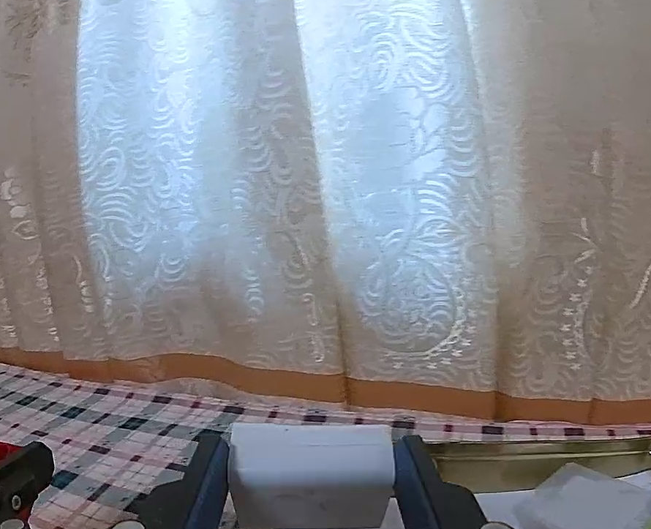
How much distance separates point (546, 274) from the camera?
370 mm

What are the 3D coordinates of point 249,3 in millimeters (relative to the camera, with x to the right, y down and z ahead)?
(-68, -250, 371)

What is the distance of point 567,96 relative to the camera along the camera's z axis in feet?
1.093

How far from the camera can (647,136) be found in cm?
31.1

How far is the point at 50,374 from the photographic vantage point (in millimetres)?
508

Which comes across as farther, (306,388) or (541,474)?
(306,388)

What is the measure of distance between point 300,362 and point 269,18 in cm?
33.4

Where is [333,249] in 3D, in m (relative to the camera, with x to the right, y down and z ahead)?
(0.007, -0.014, 0.415)

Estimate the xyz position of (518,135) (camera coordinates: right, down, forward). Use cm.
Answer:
(17.0, -11.9, 36.4)

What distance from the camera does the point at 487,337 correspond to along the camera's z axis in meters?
0.387

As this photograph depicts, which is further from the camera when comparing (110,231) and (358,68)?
(110,231)

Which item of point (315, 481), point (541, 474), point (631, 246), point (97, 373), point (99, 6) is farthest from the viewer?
point (97, 373)

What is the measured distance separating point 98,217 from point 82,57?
0.611ft

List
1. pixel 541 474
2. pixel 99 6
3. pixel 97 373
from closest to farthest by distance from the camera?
pixel 541 474
pixel 99 6
pixel 97 373

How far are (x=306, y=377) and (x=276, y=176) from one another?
198 mm

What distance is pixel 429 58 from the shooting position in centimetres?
34.4

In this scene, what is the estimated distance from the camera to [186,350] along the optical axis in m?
0.491

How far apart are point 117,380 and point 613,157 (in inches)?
22.63

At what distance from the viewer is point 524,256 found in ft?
1.236

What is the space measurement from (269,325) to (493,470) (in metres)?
0.252

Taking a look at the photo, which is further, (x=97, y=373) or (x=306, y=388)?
(x=97, y=373)

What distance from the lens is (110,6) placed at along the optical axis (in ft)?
1.326

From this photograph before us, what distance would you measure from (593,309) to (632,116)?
0.180m
